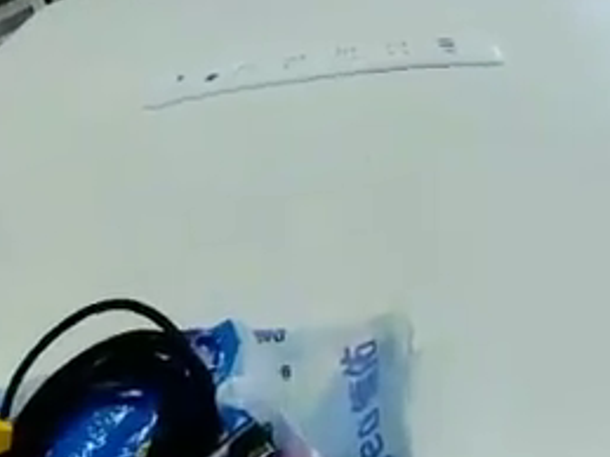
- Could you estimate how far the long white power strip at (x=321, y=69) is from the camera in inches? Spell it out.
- fifteen inches
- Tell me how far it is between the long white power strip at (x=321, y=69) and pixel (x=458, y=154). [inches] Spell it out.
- six inches
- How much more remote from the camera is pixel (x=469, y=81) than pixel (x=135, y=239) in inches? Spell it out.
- two inches
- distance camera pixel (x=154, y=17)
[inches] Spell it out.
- twenty-three inches
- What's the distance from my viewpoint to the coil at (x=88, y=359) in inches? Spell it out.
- seven inches
